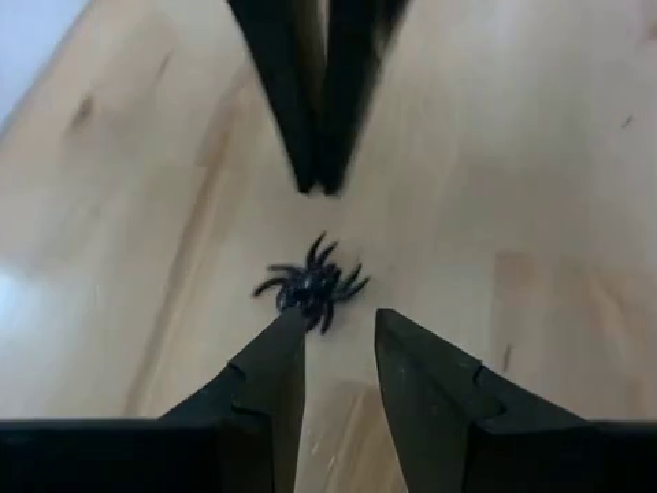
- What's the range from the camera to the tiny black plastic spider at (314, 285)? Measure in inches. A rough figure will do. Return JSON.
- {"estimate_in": 6}
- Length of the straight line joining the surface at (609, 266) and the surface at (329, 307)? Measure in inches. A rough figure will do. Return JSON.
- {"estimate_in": 3}
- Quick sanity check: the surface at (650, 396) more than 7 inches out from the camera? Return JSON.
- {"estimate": false}
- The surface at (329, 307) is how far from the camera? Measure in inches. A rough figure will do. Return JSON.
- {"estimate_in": 5}
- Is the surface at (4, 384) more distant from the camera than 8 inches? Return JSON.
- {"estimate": false}
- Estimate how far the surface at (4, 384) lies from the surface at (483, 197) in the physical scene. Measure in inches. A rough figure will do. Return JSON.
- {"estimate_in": 7}
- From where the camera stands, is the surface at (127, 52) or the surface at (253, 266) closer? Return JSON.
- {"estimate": "surface at (253, 266)"}
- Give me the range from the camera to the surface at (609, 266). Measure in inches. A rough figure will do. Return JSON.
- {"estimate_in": 5}
